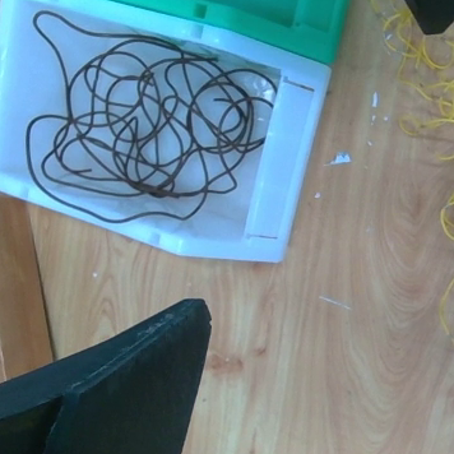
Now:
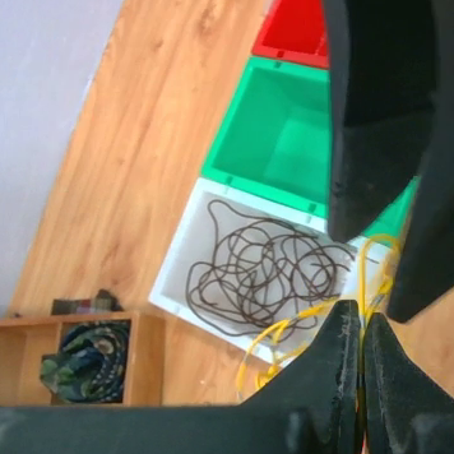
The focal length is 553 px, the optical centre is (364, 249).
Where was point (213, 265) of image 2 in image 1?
[70, 117]
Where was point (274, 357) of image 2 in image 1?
[184, 244]
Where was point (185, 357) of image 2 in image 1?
[64, 246]
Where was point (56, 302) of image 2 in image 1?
out of view
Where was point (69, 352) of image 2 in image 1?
out of view
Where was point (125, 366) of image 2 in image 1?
out of view
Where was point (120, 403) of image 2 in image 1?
out of view
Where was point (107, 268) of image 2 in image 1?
out of view
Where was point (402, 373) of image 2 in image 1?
on the gripper
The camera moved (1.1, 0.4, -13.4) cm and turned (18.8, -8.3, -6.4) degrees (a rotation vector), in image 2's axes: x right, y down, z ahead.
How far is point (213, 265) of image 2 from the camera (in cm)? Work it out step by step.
Same point in image 1: (70, 117)
Lens distortion: small
With the camera's turn undone = (70, 117) rotated by (-18.8, 8.3, 6.4) degrees = (178, 278)
Parallax in x = 178 − 213 = -35 px
Pixels from centre = 178 − 364 = -186 px
Depth = (focal length × move right − pixels from centre × move ahead) / parallax = (553 × 1.1 − (-186) × (-13.4)) / (-35) = (608.3 − 2492.4) / (-35) = -1884.1 / (-35) = 53.8 cm
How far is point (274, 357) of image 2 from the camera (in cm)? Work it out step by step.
Same point in image 1: (184, 244)
Lens distortion: small
With the camera's turn undone = (184, 244) rotated by (-18.8, 8.3, 6.4) degrees = (255, 412)
Parallax in y = 412 − 357 = 55 px
Pixels from centre = 412 − 249 = 163 px
Depth = (focal length × move down − pixels from centre × move ahead) / parallax = (553 × 0.4 − 163 × (-13.4)) / 55 = (221.2 − (-2184.2)) / 55 = 2405.4 / 55 = 43.7 cm
